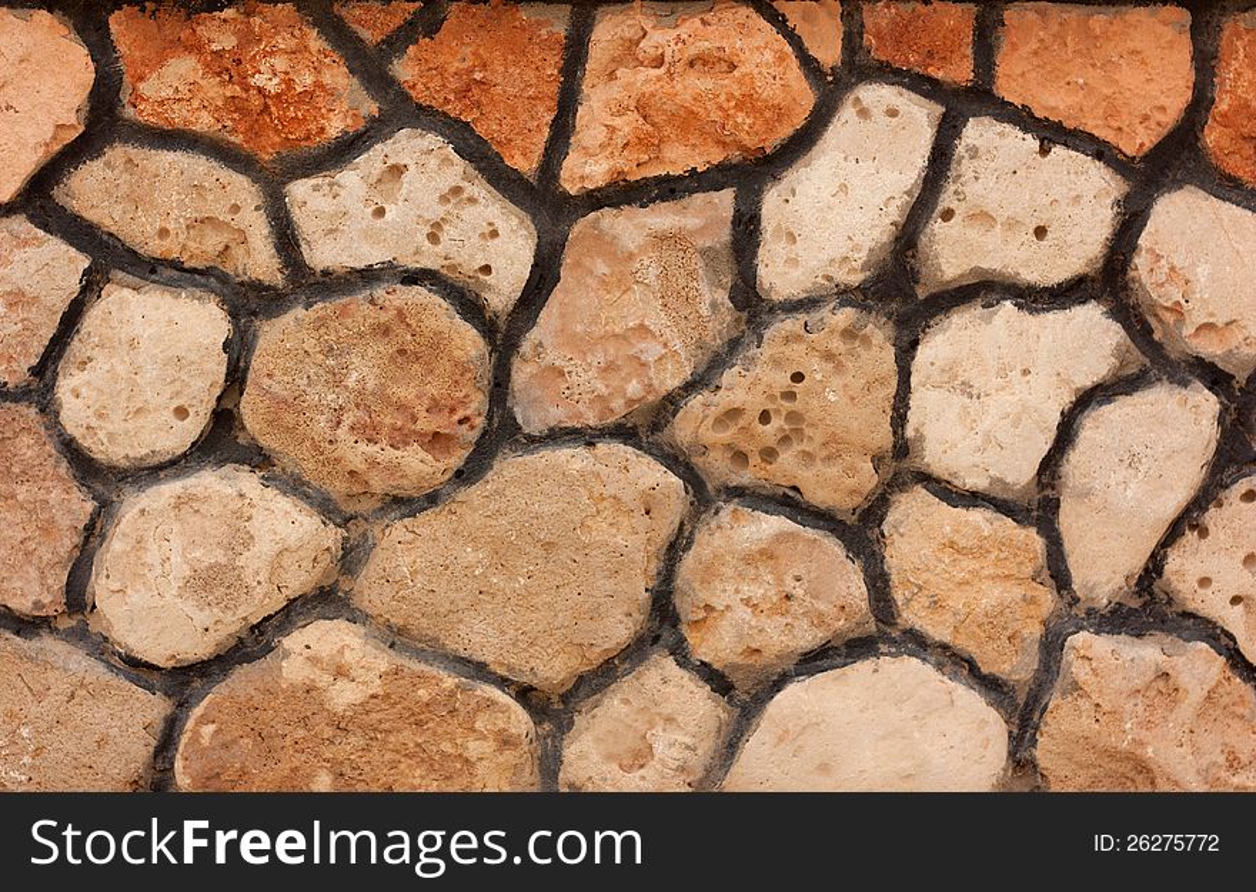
the irregular stone near column 354, row 725 overall length - 0.30 metres
